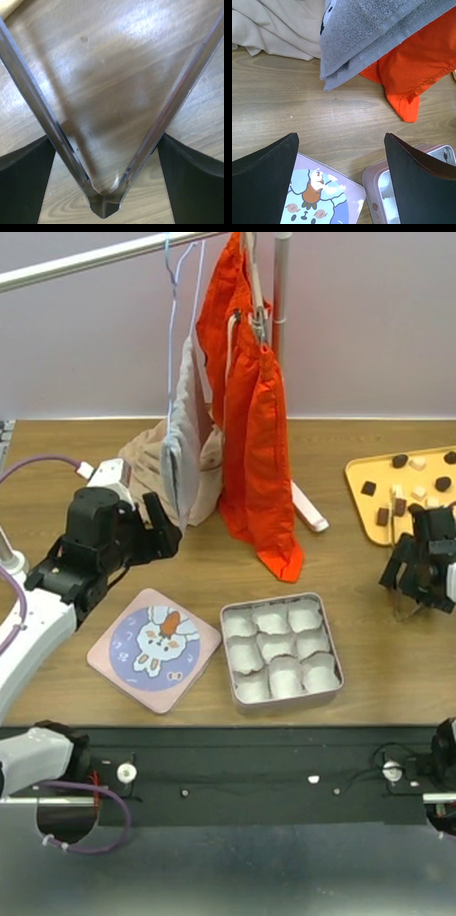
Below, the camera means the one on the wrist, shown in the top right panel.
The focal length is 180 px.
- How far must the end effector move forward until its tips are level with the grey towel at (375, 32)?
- 4.3 cm
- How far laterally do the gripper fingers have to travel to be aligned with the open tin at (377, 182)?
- right 5.3 cm
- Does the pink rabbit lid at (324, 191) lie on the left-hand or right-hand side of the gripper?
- left
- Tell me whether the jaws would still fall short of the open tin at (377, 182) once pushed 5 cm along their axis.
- no
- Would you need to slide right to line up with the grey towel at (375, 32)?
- yes
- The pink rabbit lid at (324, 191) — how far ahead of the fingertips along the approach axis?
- 1.2 cm
